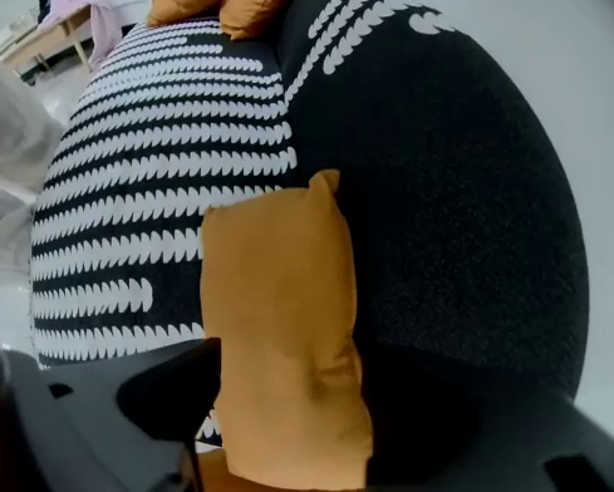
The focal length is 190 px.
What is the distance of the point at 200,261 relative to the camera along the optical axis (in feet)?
0.765

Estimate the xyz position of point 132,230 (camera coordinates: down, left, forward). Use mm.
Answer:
(-24, 248, 206)

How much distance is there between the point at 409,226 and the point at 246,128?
0.971ft

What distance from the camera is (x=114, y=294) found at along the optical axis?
0.602 feet

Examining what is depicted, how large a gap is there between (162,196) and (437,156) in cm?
33.0

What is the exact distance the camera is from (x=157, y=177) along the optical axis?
229 mm

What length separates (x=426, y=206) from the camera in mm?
141

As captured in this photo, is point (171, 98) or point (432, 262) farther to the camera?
point (171, 98)

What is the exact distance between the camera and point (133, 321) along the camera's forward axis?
0.188 meters

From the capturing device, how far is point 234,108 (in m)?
0.287

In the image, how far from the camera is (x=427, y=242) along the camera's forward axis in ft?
0.466

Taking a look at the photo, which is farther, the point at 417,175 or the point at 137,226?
the point at 137,226

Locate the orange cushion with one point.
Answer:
[284, 336]

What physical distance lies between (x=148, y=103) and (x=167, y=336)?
0.421m

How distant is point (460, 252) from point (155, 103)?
0.501 metres

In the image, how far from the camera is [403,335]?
0.155 metres

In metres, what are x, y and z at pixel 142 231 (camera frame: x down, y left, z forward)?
(-0.022, 0.231, 0.211)
